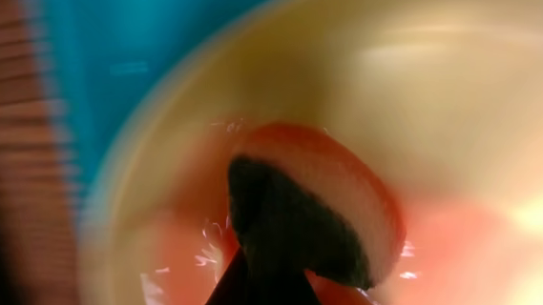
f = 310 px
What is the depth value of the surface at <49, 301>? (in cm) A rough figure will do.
13
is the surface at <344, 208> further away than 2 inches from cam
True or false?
True.
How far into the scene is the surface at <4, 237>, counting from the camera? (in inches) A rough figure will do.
5
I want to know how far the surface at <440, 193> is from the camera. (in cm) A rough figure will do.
9
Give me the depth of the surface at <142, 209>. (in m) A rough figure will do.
0.10
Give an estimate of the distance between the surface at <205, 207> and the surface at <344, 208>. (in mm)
43
